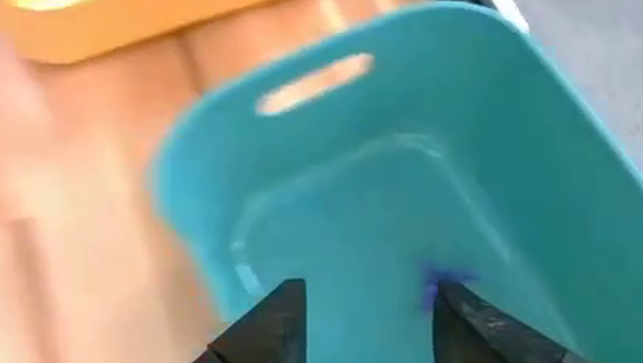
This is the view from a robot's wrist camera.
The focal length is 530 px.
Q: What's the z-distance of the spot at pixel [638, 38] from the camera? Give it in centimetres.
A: ~128.2 cm.
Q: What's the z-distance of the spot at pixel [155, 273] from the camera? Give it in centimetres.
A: ~23.4 cm.
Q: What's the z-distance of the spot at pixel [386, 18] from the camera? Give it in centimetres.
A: ~19.4 cm.
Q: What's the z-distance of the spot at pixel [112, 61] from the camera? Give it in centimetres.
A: ~27.3 cm.
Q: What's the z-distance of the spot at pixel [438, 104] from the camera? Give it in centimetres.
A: ~24.0 cm.
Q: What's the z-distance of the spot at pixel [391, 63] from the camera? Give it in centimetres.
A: ~21.3 cm.
